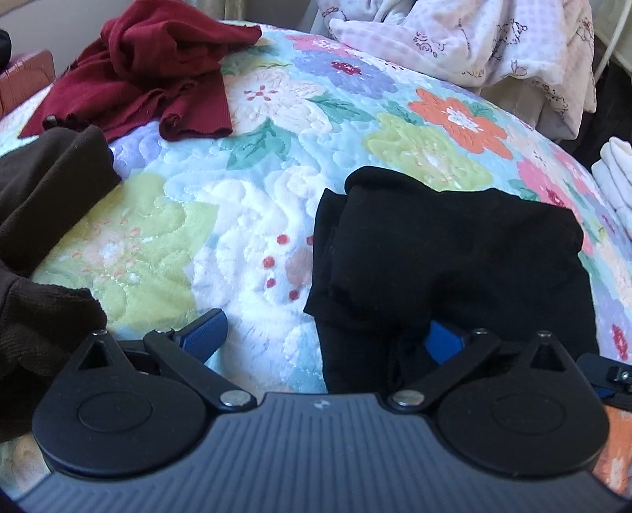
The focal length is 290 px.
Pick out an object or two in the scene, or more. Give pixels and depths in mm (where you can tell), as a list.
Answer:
- folded black garment (454, 257)
- crumpled maroon garment (150, 71): 208 mm
- floral quilt (245, 205): 178 mm
- dark brown garment (40, 197)

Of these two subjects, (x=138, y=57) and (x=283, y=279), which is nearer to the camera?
(x=283, y=279)

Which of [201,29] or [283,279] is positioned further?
[201,29]

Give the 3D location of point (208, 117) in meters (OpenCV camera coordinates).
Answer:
(-0.094, -0.108, 0.220)

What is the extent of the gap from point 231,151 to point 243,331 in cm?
13.8

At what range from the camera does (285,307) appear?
0.471 feet

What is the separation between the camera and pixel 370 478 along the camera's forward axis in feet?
0.124

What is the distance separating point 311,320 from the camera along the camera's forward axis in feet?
0.467

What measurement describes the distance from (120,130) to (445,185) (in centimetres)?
29.7

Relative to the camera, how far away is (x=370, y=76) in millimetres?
376

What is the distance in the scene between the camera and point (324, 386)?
0.123 meters

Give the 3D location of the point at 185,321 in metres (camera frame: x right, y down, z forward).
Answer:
(-0.063, 0.036, 0.125)

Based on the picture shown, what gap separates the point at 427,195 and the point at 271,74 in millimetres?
253

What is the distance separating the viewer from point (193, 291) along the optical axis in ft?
0.446

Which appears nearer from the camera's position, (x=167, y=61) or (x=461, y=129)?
(x=167, y=61)

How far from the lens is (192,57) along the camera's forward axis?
0.780ft

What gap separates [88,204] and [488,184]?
0.353 meters

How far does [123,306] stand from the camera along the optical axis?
4.71 inches
